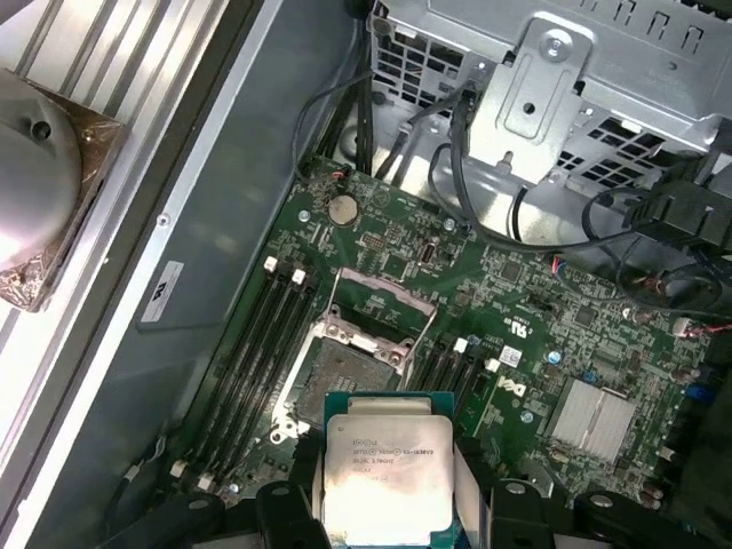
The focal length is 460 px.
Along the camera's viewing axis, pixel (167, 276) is 201 millimetres out.
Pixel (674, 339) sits 305 millimetres from the camera.
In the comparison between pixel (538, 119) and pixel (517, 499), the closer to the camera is pixel (517, 499).
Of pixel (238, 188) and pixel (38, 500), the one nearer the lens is pixel (38, 500).
